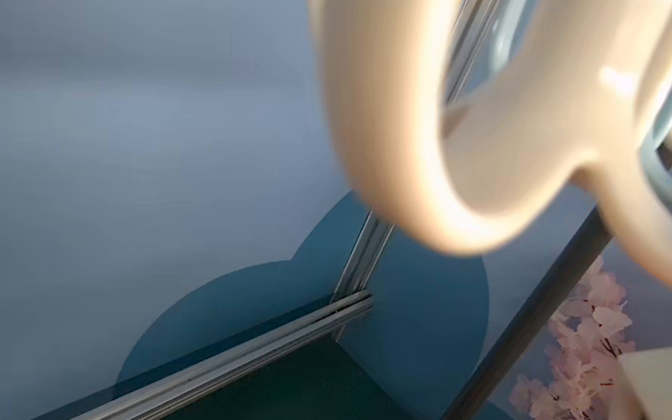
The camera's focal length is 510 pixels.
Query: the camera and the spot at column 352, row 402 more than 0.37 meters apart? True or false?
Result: true
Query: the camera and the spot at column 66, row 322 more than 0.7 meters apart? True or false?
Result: false
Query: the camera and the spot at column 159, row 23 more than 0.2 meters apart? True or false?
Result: true
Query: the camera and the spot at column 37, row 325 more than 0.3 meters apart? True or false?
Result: true
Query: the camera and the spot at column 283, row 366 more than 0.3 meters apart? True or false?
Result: true
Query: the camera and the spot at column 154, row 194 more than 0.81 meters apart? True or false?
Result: false
